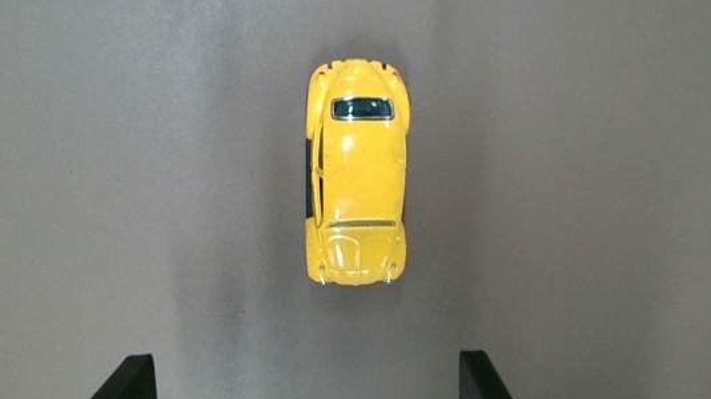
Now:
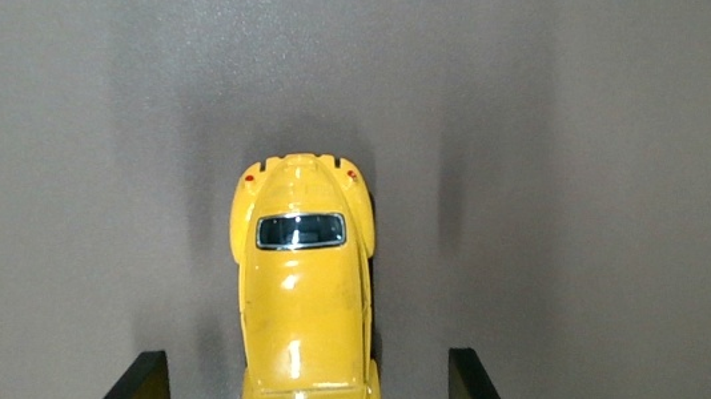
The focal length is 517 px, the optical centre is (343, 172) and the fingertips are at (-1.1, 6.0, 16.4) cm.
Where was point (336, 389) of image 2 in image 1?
[378, 224]
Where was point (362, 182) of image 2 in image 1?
[402, 82]
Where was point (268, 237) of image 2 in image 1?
[339, 111]
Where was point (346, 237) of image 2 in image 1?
[394, 114]
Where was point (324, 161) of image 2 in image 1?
[374, 65]
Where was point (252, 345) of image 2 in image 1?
[322, 189]
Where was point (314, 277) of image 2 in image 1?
[371, 139]
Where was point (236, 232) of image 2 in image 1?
[311, 111]
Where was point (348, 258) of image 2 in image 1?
[395, 129]
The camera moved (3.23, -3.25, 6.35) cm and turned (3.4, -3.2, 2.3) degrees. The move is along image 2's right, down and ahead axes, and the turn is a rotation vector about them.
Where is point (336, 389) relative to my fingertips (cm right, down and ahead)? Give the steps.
In image 1: (378, 224)
Lens distortion: small
Corrected for the turn = (378, 224) rotated by (-3.4, 3.2, -2.3) degrees = (410, 254)
Parallax in y = 254 - 389 = -135 px
Pixels from centre = 254 - 172 = 82 px
Depth = (focal length × move down - pixels from centre × move ahead) / parallax = (517 × (-3.25) - 82 × 6.35) / (-135) = (-1680.25 - 520.7) / (-135) = -2200.95 / (-135) = 16.3 cm
Right of the camera = (x - centre x) × depth / focal length = (336 - 343) × 16.3 / 517 = -0.2 cm
Down from the camera = (y - centre y) × depth / focal length = (389 - 172) × 16.3 / 517 = 6.8 cm
Offset = (right, down, depth) - fingertips = (-0.2, 6.8, 16.3) - (-1.1, 6.0, 16.4) = (0.9, 0.8, -0.1) cm
Is that point where the fingertips would close? yes
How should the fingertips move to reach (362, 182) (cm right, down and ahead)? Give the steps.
In image 1: (402, 82)
Lens distortion: small
Corrected for the turn = (402, 82) rotated by (-3.4, 3.2, -2.3) degrees = (428, 110)
Parallax in y = 110 - 182 = -72 px
Pixels from centre = 110 - 172 = -62 px
Depth = (focal length × move down - pixels from centre × move ahead) / parallax = (517 × (-3.25) - (-62) × 6.35) / (-72) = (-1680.25 - (-393.7)) / (-72) = -1286.55 / (-72) = 17.9 cm
Right of the camera = (x - centre x) × depth / focal length = (362 - 343) × 17.9 / 517 = 0.7 cm
Down from the camera = (y - centre y) × depth / focal length = (182 - 172) × 17.9 / 517 = 0.3 cm
Offset = (right, down, depth) - fingertips = (0.7, 0.3, 17.9) - (-1.1, 6.0, 16.4) = (1.8, -5.7, 1.5) cm
Is that point where the fingertips would close? no
